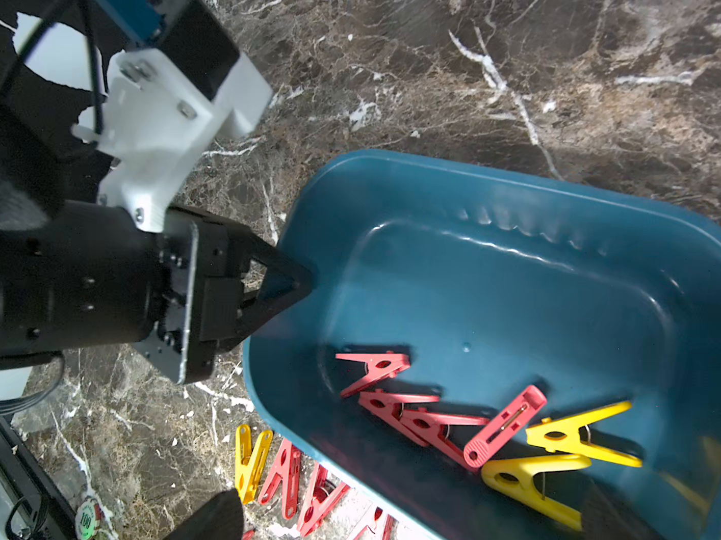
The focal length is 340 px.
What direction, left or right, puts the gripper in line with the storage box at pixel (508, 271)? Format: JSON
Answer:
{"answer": "right"}
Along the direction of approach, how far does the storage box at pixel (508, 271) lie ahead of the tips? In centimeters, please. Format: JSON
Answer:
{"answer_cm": 15.2}
